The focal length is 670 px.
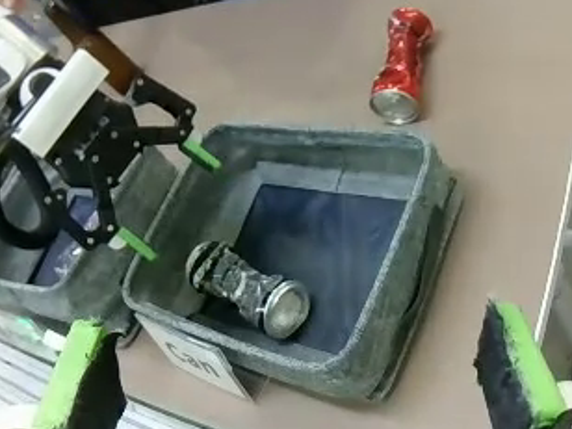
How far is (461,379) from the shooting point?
525 mm

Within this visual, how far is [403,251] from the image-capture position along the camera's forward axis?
538 millimetres

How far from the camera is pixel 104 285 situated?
71.3 cm

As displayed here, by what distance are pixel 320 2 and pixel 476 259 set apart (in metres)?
0.470

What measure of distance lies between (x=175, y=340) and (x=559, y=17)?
19.99 inches

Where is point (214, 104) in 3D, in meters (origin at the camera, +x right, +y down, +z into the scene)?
(-0.096, -0.147, 0.894)

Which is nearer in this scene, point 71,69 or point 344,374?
point 71,69

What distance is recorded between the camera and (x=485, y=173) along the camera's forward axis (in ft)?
1.998

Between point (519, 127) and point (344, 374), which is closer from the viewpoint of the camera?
point (344, 374)

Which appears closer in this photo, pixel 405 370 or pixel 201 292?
pixel 405 370

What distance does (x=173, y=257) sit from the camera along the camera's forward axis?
2.373 feet

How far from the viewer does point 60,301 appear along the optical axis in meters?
0.695

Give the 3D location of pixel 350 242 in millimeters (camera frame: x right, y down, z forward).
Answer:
(62, 27, 649)

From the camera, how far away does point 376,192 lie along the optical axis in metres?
0.659

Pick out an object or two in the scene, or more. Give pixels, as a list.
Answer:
- basket [418,179]

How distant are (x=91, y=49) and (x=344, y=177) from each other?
1.632 ft

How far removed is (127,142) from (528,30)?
430mm

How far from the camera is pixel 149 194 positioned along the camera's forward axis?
0.755 meters
